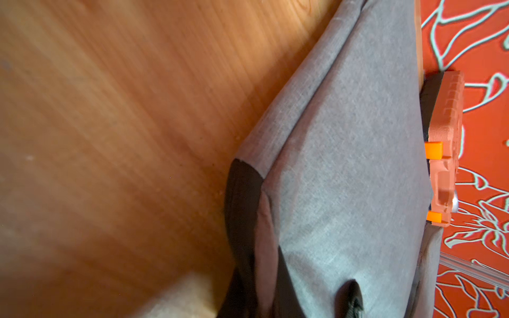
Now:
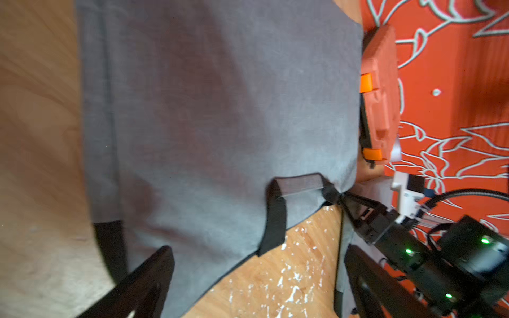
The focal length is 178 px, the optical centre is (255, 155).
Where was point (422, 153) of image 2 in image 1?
[481, 203]
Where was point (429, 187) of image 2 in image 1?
[484, 237]
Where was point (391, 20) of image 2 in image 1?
[459, 62]
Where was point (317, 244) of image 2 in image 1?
out of view
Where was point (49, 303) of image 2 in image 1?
out of view
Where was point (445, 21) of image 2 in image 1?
out of view
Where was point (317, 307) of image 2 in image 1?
out of view
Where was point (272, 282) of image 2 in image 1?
out of view
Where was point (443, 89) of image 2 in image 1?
out of view
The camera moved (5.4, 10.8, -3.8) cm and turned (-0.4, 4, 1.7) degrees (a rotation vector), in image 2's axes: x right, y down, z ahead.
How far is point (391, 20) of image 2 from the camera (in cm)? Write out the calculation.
Same point in image 1: (459, 62)
Lens distortion: small, but non-square pixels can throw off triangulation
Depth ≈ 40.7 cm
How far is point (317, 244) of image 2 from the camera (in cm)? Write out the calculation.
Same point in image 1: out of view, so can't triangulate
Depth ≈ 33.7 cm
